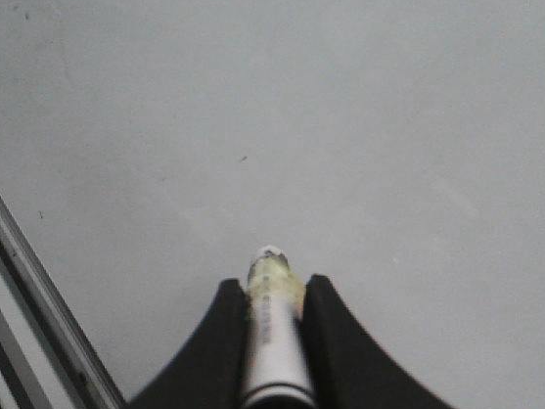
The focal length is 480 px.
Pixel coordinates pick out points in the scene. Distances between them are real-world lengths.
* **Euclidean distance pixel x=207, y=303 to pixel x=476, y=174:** 14.7 cm
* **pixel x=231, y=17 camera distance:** 24.5 cm
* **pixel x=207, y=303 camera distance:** 25.4 cm
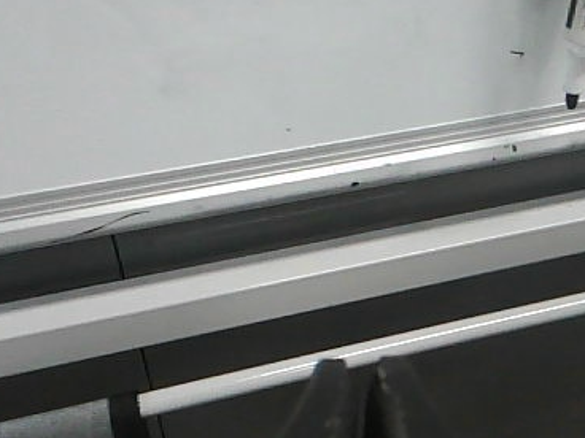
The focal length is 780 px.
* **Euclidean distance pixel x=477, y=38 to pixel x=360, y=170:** 6.2 cm
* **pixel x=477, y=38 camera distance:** 26.6 cm
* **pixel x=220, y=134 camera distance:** 26.8 cm
